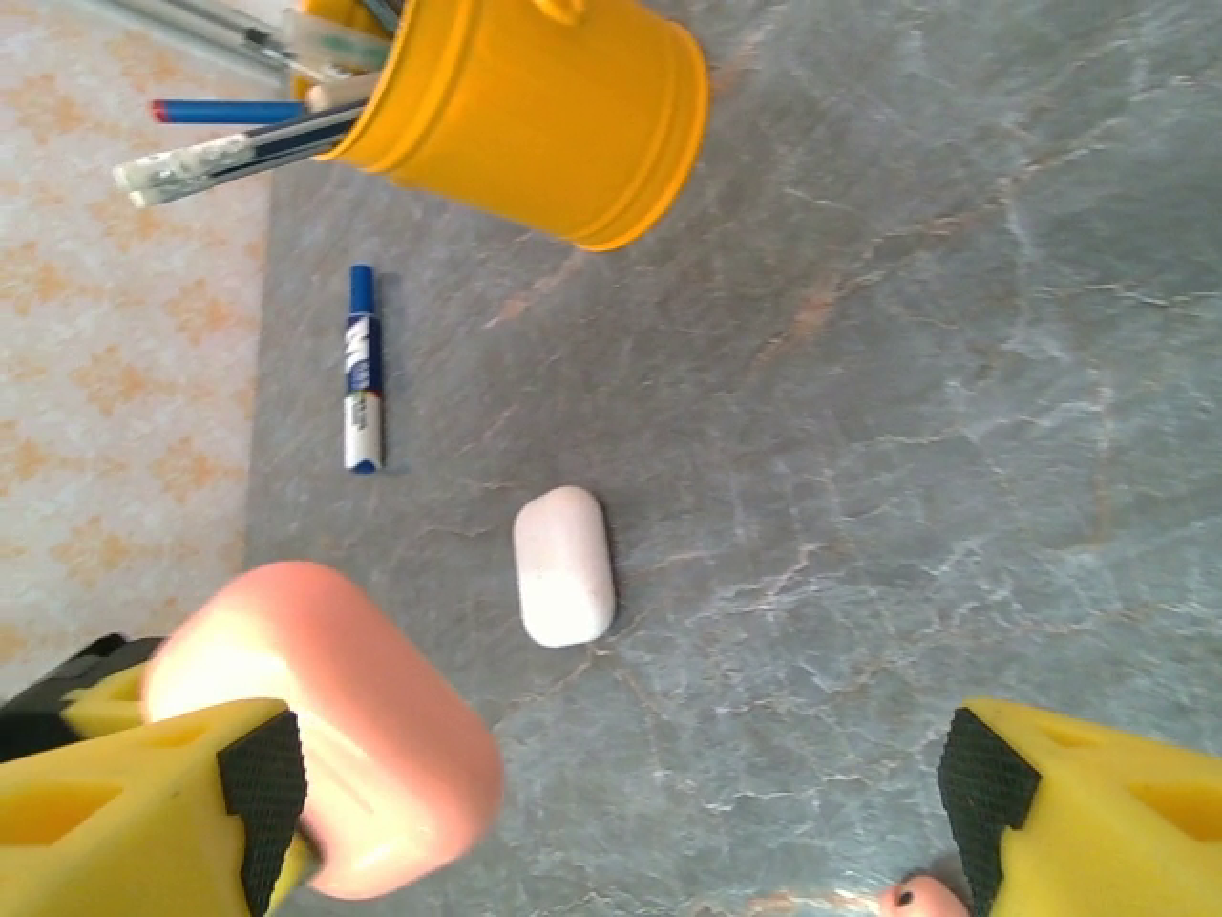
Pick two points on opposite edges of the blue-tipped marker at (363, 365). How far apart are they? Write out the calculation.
True span ≈ 12.9 cm
Edges: (363, 266), (363, 472)
Span in pixels = 472 − 266 = 206 px
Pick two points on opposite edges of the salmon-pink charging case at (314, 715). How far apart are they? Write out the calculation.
True span ≈ 5.7 cm
Edges: (207, 606), (455, 857)
Span in pixels = √((455 − 207)² + (857 − 606)²) = 353 px
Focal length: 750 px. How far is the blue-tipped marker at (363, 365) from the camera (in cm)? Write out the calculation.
Depth = focal length × true span ÷ span in pixels = 750 × 12.9 ÷ 206 = 47.0 cm
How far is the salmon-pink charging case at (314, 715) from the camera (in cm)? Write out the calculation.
Depth = focal length × true span ÷ span in pixels = 750 × 5.7 ÷ 353 = 12.1 cm
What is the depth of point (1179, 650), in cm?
15.7
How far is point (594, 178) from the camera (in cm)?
26.0
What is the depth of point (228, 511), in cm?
68.1
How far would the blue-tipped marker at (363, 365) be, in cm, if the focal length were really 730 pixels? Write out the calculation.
Depth = focal length × true span ÷ span in pixels = 730 × 12.9 ÷ 206 = 45.7 cm
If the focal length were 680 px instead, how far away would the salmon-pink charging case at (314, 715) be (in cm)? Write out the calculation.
Depth = focal length × true span ÷ span in pixels = 680 × 5.7 ÷ 353 = 11.0 cm
